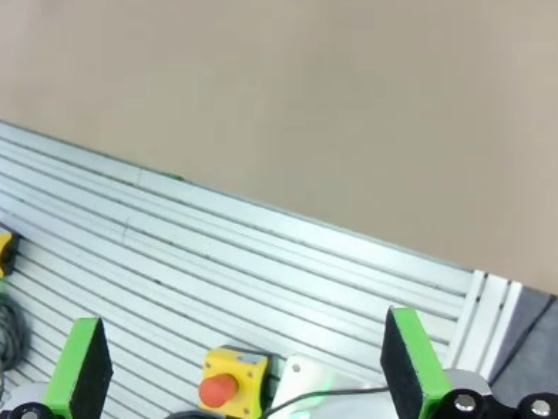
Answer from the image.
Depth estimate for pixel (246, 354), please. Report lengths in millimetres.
It's 646 mm away.
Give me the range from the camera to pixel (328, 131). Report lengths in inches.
It's about 19.4 in away.
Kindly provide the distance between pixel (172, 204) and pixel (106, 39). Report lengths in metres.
The distance is about 0.244 m.
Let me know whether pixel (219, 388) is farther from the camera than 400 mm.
Yes.
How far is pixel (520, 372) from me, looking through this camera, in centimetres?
Somewhere near 120.2 cm.
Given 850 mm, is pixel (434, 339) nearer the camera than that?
Yes.
